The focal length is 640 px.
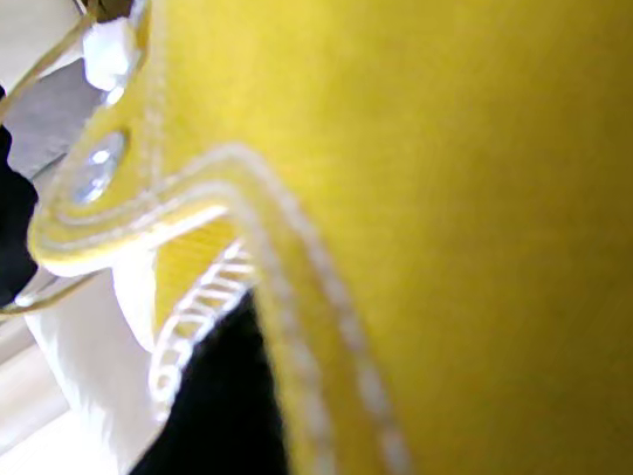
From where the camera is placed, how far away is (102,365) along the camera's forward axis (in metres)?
0.549

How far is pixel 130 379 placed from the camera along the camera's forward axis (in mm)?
533

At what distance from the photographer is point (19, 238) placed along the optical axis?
0.204 m

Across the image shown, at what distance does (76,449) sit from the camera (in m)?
0.542

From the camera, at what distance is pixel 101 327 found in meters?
0.566

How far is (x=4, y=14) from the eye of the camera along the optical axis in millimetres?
895

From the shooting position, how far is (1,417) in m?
0.571
